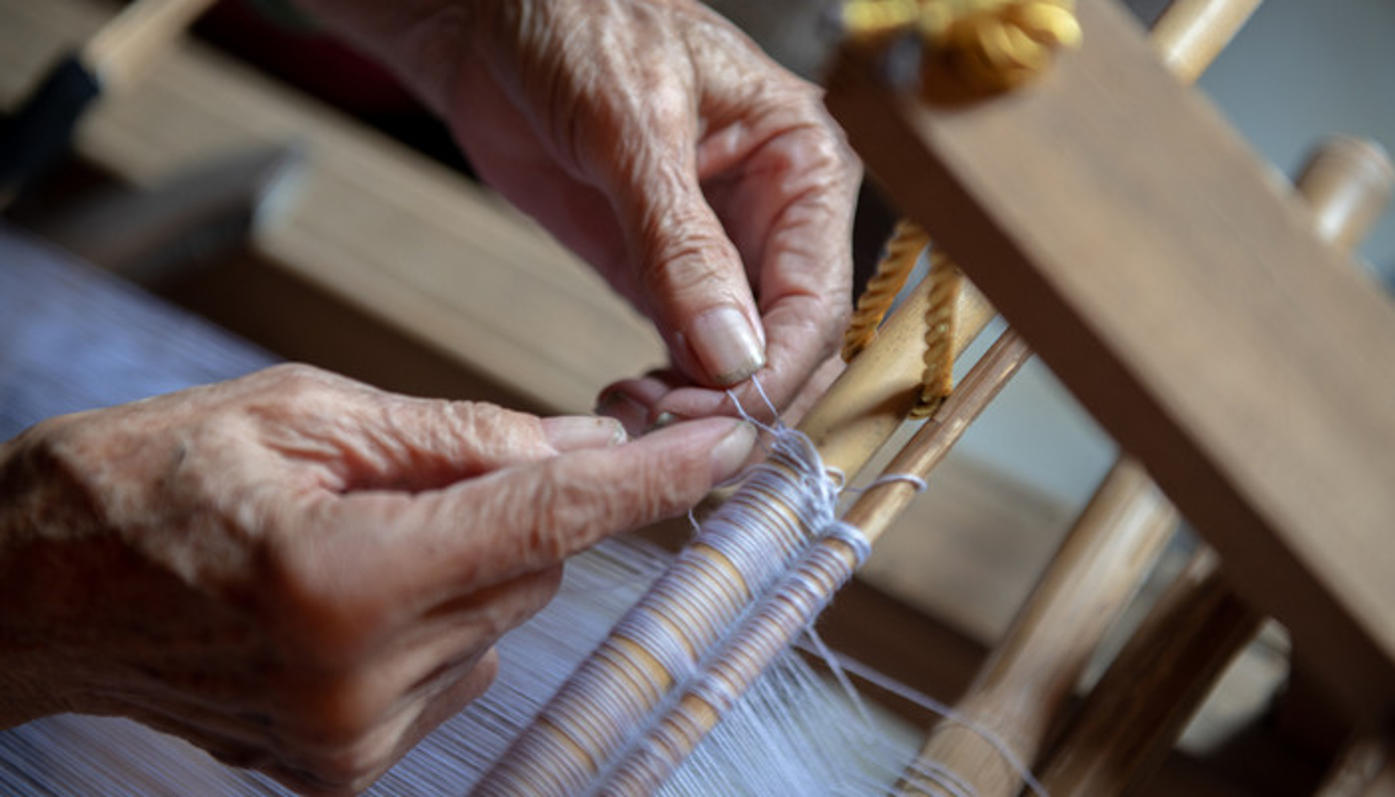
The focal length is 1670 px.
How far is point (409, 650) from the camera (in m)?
0.333
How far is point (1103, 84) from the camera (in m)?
0.281
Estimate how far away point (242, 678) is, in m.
0.340
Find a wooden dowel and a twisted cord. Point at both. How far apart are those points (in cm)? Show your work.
Wooden dowel: at (939, 435), depth: about 35.1 cm
Twisted cord: at (939, 333), depth: about 34.7 cm
Difference in the image plane: about 2.1 cm
Depth difference = 35.1 - 34.7 = 0.4 cm
Straight-line distance = sqrt(difference in the image plane^2 + depth difference^2) = sqrt(2.1^2 + 0.4^2) = 2.1 cm
